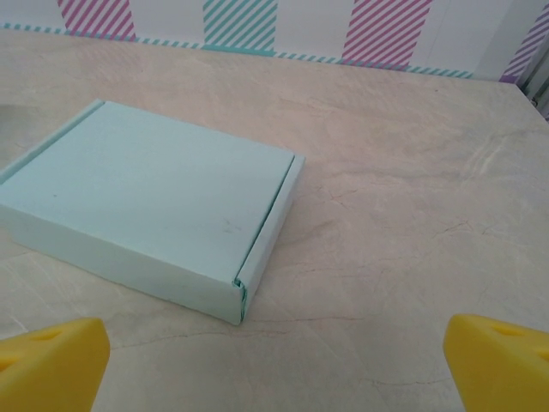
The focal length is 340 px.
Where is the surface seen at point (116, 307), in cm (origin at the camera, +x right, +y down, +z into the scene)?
(-8.4, 5.5, 18.2)

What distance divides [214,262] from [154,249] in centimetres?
2.9

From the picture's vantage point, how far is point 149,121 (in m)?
0.225

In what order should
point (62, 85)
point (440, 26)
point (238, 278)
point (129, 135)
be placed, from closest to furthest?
point (238, 278), point (129, 135), point (62, 85), point (440, 26)

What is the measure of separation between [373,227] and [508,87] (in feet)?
1.004

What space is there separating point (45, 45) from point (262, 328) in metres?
0.392

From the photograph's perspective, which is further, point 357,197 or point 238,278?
point 357,197

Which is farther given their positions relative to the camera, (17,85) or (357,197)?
(17,85)

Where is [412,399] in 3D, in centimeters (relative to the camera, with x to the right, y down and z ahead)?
(6.9, 9.4, 16.4)

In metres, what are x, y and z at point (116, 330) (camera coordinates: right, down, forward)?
(-0.080, 0.064, 0.174)

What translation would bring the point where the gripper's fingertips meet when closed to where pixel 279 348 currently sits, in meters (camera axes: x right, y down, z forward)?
(0.003, 0.039, 0.082)

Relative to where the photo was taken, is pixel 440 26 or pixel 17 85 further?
pixel 440 26

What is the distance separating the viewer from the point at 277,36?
41.4 cm

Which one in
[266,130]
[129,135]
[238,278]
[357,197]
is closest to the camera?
[238,278]

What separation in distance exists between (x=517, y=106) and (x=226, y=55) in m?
0.329

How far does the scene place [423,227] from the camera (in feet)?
0.785

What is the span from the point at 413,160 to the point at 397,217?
0.072 meters

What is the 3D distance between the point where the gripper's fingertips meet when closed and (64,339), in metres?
0.052

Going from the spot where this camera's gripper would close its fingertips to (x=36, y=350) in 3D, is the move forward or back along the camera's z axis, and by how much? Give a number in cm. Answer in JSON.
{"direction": "back", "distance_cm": 2.1}

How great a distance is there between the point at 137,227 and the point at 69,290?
0.061m

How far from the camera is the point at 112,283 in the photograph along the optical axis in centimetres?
19.1

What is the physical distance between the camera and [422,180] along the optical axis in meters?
0.272

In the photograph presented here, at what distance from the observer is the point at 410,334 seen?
186 millimetres

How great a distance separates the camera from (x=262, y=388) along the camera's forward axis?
6.37 inches

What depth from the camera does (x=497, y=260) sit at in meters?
0.225

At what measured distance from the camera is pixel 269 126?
0.995 ft

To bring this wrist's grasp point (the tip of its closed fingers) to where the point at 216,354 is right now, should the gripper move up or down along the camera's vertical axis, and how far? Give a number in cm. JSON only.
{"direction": "down", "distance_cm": 4.0}
